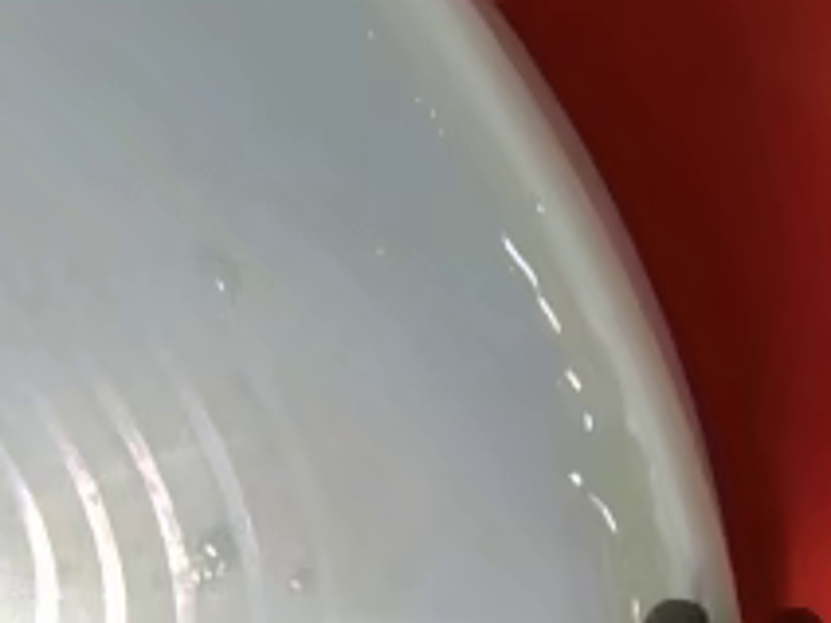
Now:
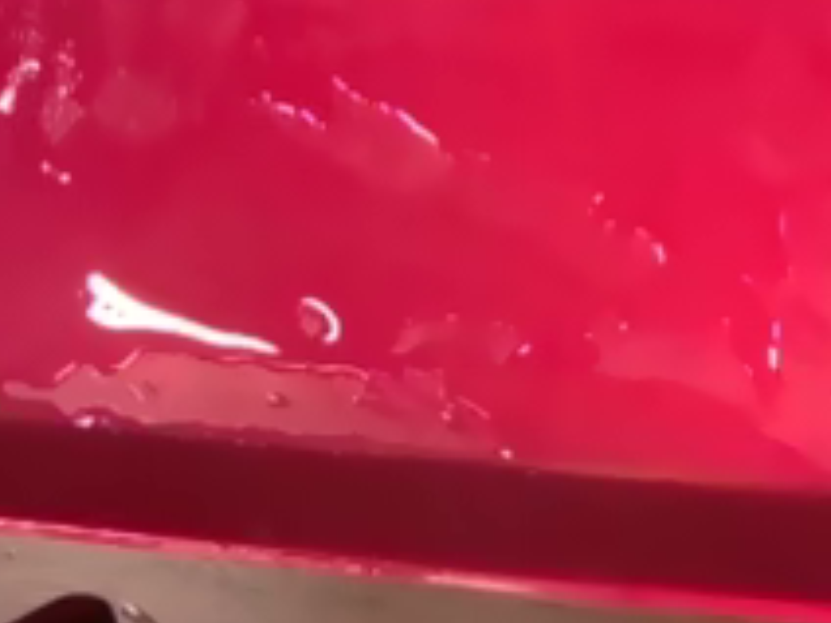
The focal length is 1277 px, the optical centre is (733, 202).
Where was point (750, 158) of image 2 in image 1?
out of view
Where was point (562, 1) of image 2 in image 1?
out of view
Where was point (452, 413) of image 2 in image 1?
out of view
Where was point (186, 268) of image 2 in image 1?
out of view
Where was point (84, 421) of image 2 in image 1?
out of view
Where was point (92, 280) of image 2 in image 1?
out of view
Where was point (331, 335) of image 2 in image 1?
out of view
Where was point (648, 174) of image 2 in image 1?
out of view
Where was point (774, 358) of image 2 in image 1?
out of view
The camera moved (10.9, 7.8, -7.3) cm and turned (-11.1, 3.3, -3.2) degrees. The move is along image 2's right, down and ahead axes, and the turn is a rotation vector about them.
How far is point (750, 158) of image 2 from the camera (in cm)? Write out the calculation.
In image 1: out of view, so can't triangulate
Estimated depth ≈ 18.2 cm
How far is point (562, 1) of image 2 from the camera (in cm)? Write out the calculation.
In image 1: out of view, so can't triangulate
Estimated depth ≈ 17.7 cm
